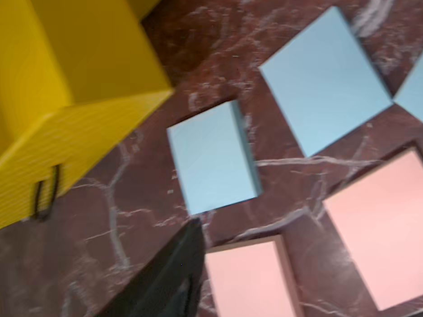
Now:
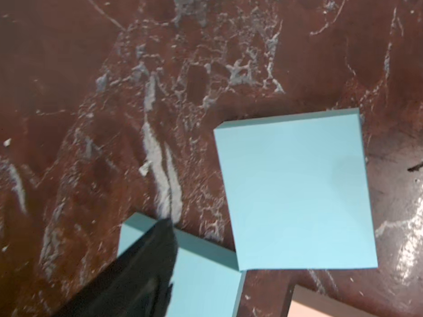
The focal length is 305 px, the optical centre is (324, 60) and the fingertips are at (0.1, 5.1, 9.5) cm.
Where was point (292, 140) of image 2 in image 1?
out of view
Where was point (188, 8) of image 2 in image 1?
out of view
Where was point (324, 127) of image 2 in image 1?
out of view
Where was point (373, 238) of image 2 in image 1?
out of view
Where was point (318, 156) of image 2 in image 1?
out of view
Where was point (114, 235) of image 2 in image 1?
[310, 12]
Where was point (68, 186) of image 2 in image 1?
out of view
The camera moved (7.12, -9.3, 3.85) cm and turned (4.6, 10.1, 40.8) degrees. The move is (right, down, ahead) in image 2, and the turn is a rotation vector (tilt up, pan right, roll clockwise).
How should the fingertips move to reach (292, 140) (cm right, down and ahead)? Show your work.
Same point in image 1: out of view, so can't triangulate
Estimated depth ≈ 15.7 cm
Right of the camera ≈ -1.6 cm
Down from the camera ≈ 3.9 cm
From the fingertips = (right, down, depth) - fingertips = (-1.6, 3.9, 15.7) - (0.1, 5.1, 9.5) = (-1.7, -1.2, 6.2) cm
Between the fingers? no
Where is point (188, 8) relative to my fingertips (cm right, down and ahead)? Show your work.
Same point in image 1: out of view, so can't triangulate
Estimated depth ≈ 16.8 cm
Right of the camera ≈ -7.5 cm
Down from the camera ≈ -2.7 cm
From the fingertips = (right, down, depth) - fingertips = (-7.5, -2.7, 16.8) - (0.1, 5.1, 9.5) = (-7.6, -7.8, 7.3) cm
Between the fingers? no
